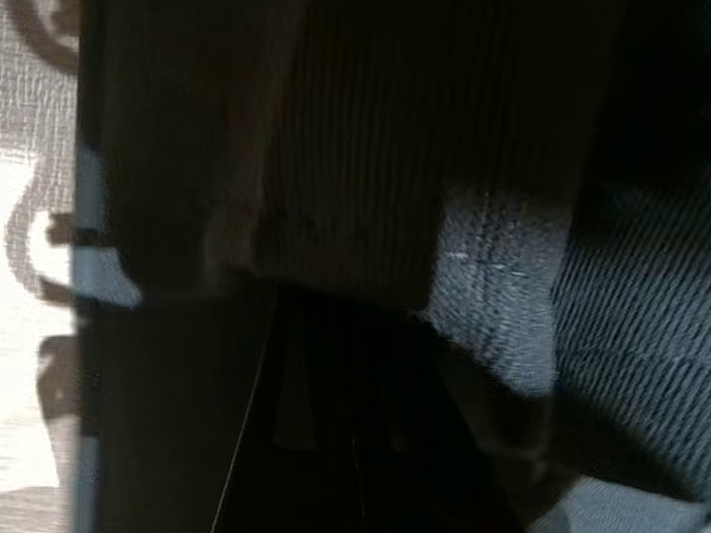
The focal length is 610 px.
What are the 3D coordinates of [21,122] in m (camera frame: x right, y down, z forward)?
(-0.069, -0.030, 0.118)

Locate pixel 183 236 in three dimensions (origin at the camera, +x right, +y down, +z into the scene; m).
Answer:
(-0.035, -0.006, 0.120)

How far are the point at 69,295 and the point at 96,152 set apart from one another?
0.03 metres

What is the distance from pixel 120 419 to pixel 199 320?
0.104ft

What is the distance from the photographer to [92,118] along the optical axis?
11.6cm

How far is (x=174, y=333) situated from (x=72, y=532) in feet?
0.23

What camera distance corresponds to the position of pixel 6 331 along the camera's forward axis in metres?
0.13

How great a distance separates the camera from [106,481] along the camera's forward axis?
0.14m

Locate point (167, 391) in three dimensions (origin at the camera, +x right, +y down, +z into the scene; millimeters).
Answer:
(-42, 28, 129)

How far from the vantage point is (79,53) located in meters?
0.12

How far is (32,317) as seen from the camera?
0.13m

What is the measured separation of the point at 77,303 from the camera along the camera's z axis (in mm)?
129

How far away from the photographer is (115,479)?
13.7 centimetres

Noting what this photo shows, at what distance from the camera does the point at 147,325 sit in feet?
0.41

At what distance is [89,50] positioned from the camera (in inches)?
4.46
